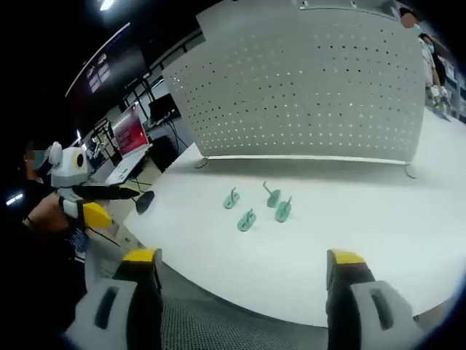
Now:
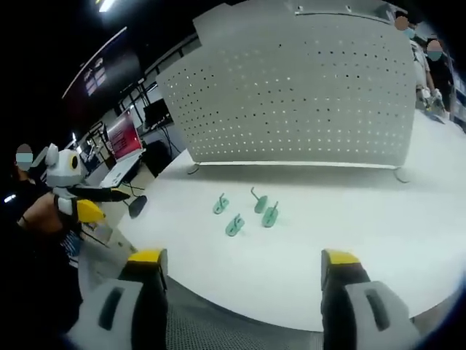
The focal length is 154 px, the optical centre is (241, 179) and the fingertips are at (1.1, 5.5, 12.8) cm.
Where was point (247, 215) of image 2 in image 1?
[259, 210]
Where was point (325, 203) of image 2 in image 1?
[336, 198]
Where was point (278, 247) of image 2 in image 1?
[291, 242]
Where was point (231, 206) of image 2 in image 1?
[242, 201]
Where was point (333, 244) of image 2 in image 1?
[343, 241]
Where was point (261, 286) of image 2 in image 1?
[272, 282]
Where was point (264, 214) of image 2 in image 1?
[277, 209]
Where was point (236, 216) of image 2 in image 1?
[248, 211]
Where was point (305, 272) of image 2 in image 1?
[314, 268]
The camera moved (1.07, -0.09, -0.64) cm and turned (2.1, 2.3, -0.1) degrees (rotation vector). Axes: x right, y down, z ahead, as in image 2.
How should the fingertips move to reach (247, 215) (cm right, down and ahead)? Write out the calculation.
In image 1: (259, 210)
Lens distortion: small
Corrected for the turn = (259, 210) rotated by (-2.1, -2.3, 0.1) degrees = (253, 216)
Disparity in x = 253 - 247 = 6 px, too small to triangulate
Depth ~ 32.9 cm
Right of the camera ~ 1.1 cm
Down from the camera ~ 7.9 cm
Offset = (right, down, depth) - fingertips = (1.1, 7.9, 32.9) - (1.1, 5.5, 12.8) = (0.0, 2.4, 20.1) cm
Between the fingers? no
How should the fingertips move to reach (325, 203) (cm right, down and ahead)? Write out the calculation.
In image 1: (336, 198)
Lens distortion: too large to triangulate
Depth ~ 28.9 cm
Right of the camera ~ 17.5 cm
Down from the camera ~ 5.0 cm
Offset = (right, down, depth) - fingertips = (17.5, 5.0, 28.9) - (1.1, 5.5, 12.8) = (16.4, -0.5, 16.1) cm
Between the fingers? no
